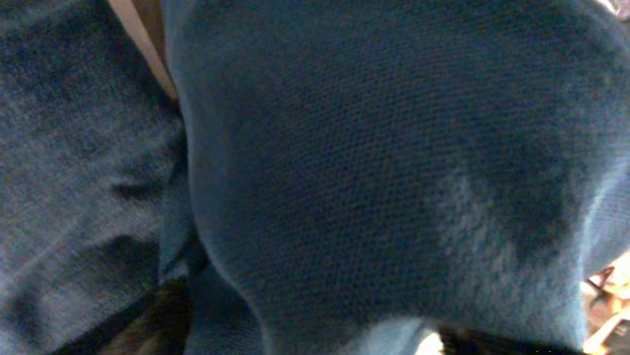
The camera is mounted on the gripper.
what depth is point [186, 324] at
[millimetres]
The depth is 92 millimetres.

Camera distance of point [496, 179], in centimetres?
7.2 centimetres or so.

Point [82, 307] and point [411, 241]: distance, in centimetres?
roughly 15.0 centimetres

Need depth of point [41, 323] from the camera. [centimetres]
13.4 centimetres, roughly.

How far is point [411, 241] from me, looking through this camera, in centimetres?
Maybe 7.0 centimetres.

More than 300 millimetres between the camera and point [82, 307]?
No.

